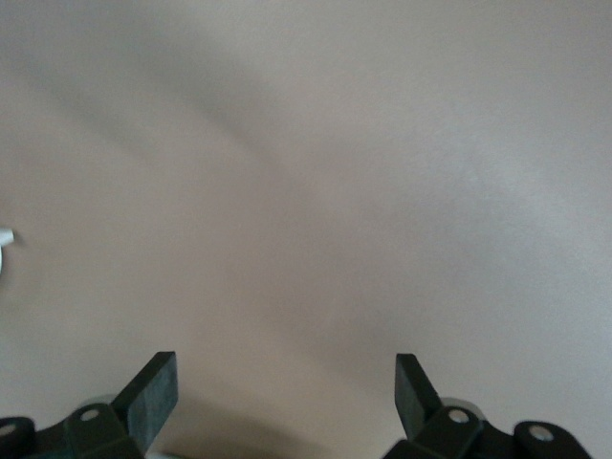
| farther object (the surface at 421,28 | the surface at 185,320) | The surface at 185,320. |
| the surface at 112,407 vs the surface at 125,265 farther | The surface at 125,265. |
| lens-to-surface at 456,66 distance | 268 mm. |
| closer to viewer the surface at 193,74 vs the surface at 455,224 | The surface at 193,74. |
